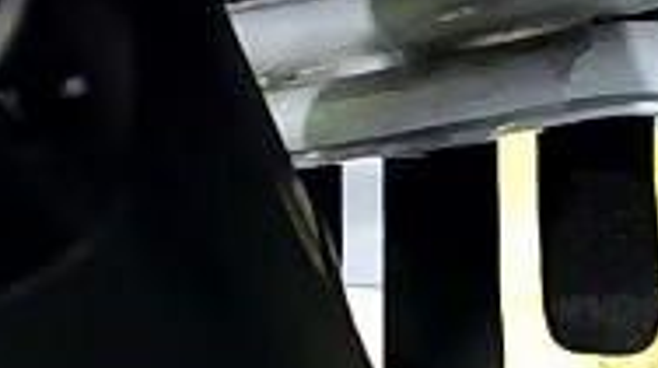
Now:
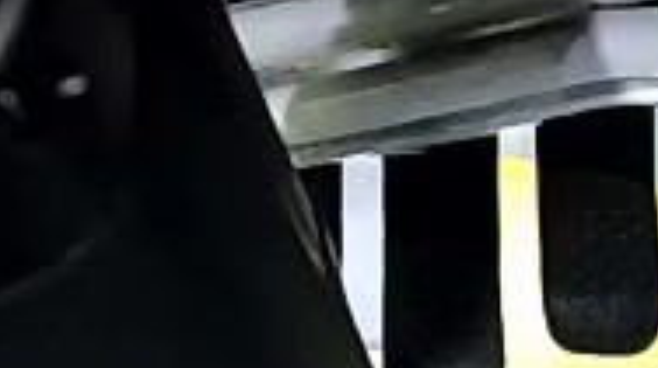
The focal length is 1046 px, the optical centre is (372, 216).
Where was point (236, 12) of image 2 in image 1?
on the gripper
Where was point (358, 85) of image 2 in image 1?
moved
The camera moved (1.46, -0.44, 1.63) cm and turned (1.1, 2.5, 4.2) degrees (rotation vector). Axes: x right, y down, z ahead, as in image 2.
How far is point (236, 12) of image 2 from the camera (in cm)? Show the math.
Same point in image 1: it moves with the camera, so can't triangulate
Estimated depth: about 10.3 cm
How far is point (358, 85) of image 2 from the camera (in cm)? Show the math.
Same point in image 1: it moved, so can't triangulate
Estimated depth: about 10.2 cm
